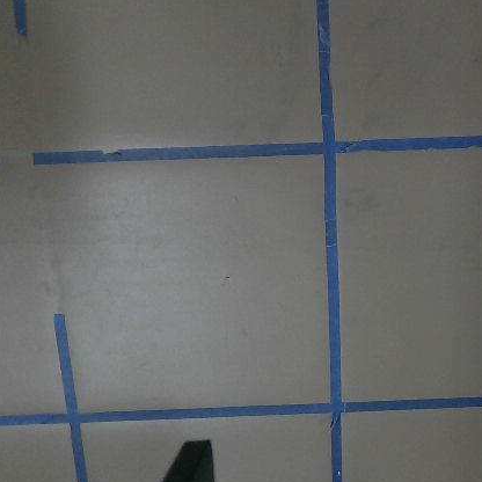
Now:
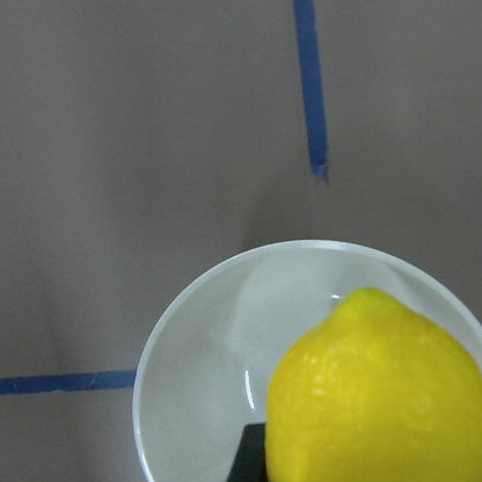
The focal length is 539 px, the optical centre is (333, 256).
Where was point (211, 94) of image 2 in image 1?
out of view
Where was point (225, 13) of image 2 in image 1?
out of view
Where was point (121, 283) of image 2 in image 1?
out of view
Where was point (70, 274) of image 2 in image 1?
out of view
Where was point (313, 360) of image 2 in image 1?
out of view
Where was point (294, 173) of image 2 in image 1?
[2, 33]
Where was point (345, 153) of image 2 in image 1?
[33, 23]
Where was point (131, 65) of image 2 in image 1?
out of view
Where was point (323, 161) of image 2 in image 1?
[19, 27]
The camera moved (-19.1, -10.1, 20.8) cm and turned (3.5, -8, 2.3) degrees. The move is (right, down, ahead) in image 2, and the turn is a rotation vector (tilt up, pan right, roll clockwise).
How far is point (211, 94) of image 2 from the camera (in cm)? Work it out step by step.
Match in image 1: out of view, so can't triangulate
Depth by eye ≈ 26.6 cm
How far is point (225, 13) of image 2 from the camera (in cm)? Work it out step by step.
Match in image 1: out of view, so can't triangulate
Depth by eye ≈ 25.9 cm
